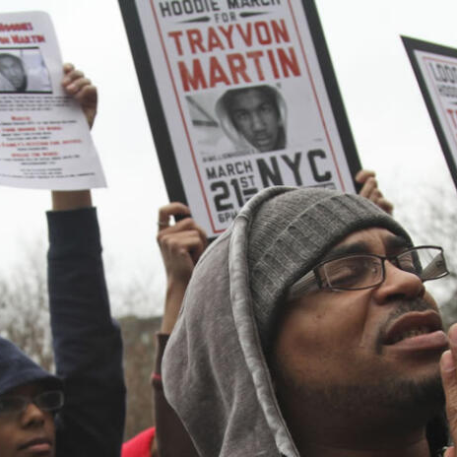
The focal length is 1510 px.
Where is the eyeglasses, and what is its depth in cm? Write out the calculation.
Pixel: (368, 271)
Edges: (291, 286), (444, 257)
Size in pixels = sqrt((444 - 291)**2 + (286 - 257)**2) = 156 px
True size ~ 15.5 cm
Depth = focal length * true size / size in pixels = 1510 * 15.5 / 156 = 150.0 cm
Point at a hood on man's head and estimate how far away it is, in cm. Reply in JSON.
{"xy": [248, 325], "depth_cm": 148.9}
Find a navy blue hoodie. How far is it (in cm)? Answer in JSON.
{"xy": [4, 367], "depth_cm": 209.6}
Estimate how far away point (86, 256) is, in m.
2.174
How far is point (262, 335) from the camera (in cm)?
151.5
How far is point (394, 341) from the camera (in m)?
1.466
